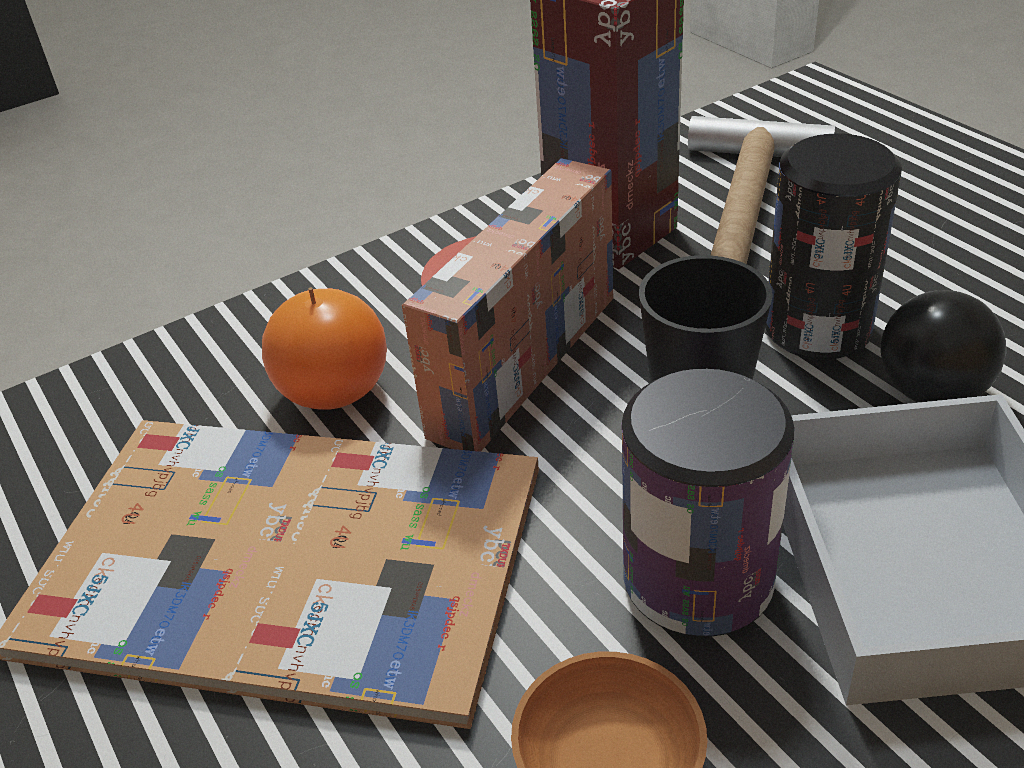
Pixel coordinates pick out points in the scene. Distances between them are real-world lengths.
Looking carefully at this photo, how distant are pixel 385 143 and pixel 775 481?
2.332 meters

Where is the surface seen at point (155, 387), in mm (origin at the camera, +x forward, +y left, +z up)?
(689, 227, -2)

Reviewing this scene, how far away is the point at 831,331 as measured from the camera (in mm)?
642

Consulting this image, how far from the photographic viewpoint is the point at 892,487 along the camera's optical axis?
0.574 meters

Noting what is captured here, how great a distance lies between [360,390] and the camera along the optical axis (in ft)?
2.090

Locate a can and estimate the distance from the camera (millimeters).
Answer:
[704,499], 449 millimeters

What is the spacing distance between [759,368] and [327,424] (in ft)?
0.866

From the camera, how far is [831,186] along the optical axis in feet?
1.918

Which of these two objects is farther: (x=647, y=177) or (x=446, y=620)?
(x=647, y=177)

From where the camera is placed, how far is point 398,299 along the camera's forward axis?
74.3cm

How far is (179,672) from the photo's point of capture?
1.664ft

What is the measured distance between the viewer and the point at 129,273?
229.9 cm

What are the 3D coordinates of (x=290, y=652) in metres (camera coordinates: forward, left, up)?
(0.511, 0.105, -0.127)

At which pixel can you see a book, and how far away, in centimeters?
(285,571), 55.0 centimeters

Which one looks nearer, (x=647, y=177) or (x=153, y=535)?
(x=153, y=535)

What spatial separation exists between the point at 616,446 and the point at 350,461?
0.495 feet

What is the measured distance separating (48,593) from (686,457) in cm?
33.3

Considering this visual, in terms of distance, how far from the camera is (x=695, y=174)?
0.841 metres

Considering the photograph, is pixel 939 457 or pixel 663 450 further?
pixel 939 457
